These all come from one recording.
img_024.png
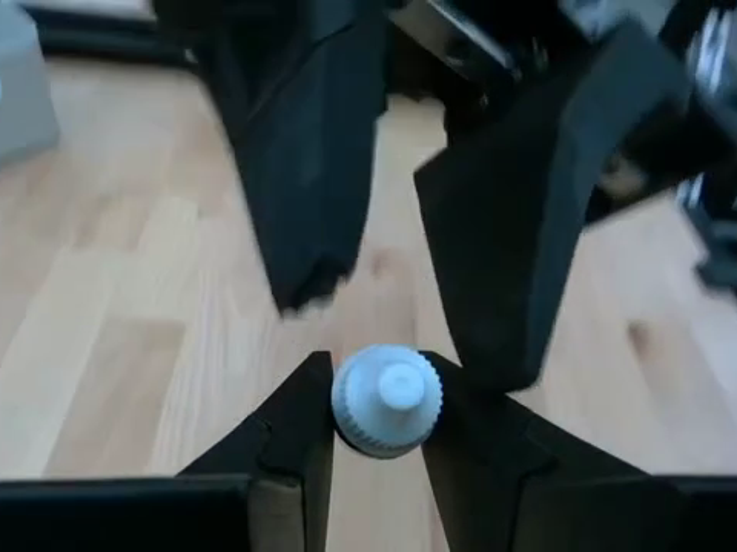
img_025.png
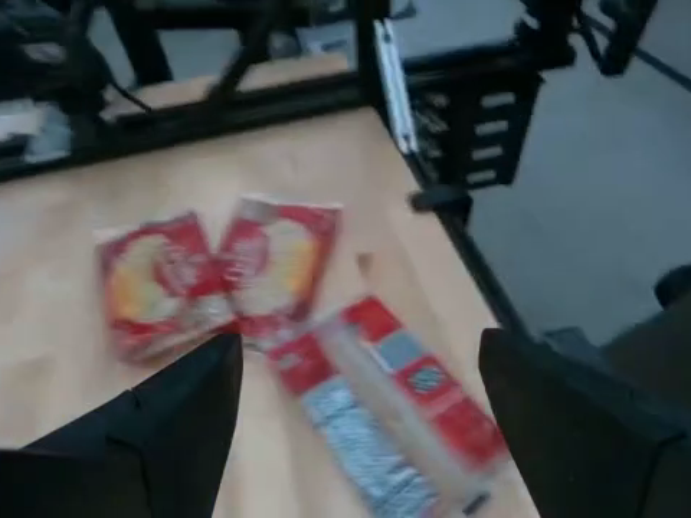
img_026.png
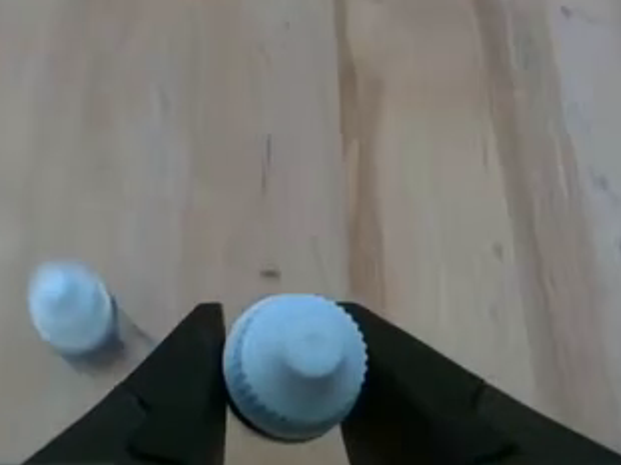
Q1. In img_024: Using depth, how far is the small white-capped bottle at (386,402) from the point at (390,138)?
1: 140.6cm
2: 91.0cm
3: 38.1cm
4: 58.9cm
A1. 3

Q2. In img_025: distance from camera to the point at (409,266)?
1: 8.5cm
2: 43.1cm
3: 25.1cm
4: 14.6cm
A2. 2

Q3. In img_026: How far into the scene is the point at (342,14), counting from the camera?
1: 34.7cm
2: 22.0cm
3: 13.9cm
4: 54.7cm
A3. 2

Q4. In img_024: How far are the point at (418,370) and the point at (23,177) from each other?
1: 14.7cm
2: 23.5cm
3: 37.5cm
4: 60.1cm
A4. 3

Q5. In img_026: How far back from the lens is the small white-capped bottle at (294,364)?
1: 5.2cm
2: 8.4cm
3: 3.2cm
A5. 2

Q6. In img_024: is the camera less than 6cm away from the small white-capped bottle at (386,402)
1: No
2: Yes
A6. 1

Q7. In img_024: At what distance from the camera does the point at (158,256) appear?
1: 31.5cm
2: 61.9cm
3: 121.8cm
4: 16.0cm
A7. 1

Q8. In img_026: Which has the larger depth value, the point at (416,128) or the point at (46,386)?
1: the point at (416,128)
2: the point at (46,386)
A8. 1

